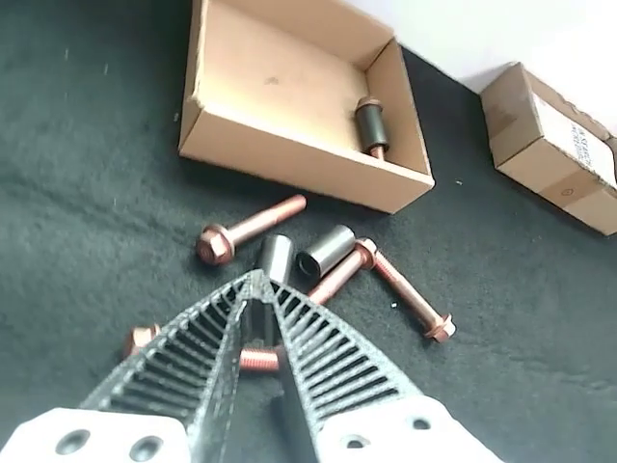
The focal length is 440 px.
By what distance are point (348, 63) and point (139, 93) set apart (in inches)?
7.07

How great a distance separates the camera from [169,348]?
0.315ft

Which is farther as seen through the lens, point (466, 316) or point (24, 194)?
point (466, 316)

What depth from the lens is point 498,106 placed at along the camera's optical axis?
0.427 meters

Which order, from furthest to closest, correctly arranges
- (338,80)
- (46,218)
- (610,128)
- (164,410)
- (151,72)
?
(610,128)
(338,80)
(151,72)
(46,218)
(164,410)

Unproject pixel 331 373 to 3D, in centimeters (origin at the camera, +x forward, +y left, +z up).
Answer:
(9.2, -0.7, -3.1)

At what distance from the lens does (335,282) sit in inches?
8.90

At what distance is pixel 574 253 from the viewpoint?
411 mm

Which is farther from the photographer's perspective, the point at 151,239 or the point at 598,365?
the point at 598,365

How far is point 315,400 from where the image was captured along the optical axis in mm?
87

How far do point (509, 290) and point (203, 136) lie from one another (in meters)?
0.248

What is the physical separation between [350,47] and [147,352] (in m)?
0.302

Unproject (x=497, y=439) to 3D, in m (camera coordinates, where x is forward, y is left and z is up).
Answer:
(0.252, -0.114, -0.123)

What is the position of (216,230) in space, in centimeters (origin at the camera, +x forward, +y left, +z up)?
(19.7, 3.7, -0.3)

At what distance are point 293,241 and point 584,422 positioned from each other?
0.251 m

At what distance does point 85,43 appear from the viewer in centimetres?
22.2

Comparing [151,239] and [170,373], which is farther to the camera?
[151,239]

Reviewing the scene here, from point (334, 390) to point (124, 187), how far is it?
14.2cm

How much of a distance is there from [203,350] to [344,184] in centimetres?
17.2

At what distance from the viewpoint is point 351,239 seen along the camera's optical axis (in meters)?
0.238

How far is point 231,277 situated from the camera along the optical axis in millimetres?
205

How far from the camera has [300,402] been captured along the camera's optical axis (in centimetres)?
8.8

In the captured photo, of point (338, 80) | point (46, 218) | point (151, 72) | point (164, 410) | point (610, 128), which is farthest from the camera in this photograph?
point (610, 128)
